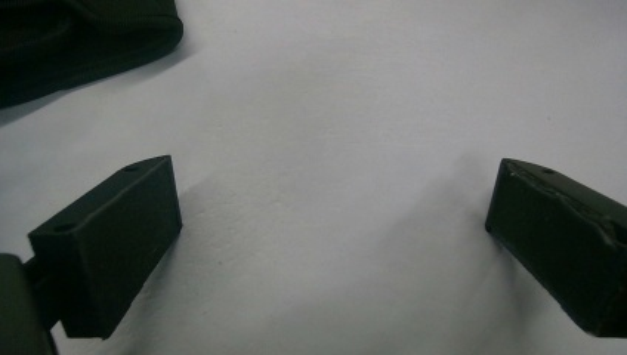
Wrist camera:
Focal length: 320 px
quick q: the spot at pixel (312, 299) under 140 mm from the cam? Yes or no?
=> Yes.
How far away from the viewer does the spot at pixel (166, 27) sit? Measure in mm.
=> Approx. 116 mm.
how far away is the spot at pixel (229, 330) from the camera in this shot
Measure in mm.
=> Approx. 85 mm.
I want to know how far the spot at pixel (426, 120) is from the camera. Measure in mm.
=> Approx. 114 mm.
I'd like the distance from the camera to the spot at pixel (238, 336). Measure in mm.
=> Approx. 84 mm.
